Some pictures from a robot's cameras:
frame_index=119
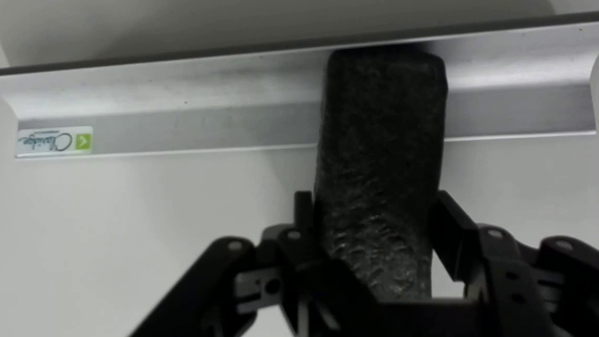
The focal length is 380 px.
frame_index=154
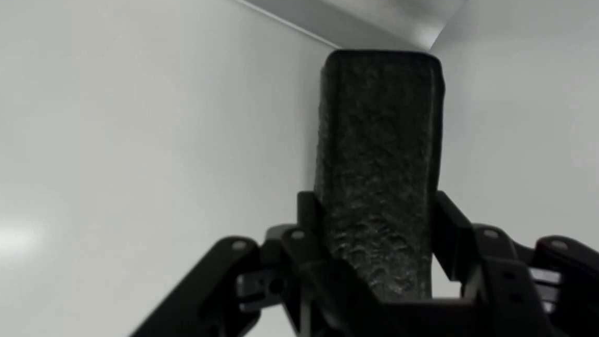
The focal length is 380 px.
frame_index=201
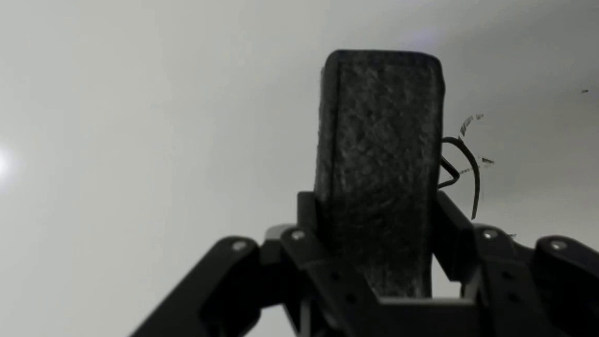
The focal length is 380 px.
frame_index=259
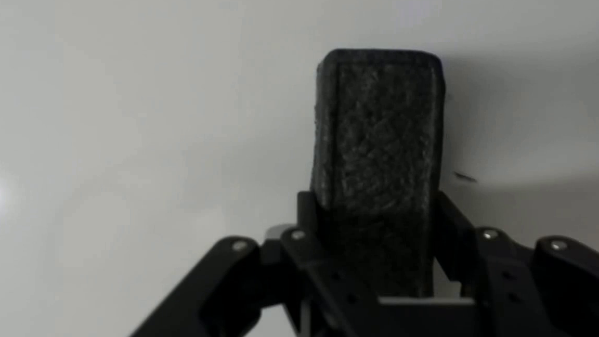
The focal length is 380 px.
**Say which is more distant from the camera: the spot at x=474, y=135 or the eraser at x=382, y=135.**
the spot at x=474, y=135

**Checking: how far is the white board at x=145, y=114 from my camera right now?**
~18.9 centimetres

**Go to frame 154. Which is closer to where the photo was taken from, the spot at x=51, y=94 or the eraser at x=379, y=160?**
the eraser at x=379, y=160

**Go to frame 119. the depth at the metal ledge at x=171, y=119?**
~21.5 centimetres

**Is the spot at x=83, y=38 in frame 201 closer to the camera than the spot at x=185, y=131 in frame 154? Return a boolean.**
false

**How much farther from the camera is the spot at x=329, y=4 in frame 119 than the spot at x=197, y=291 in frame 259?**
11.7 centimetres

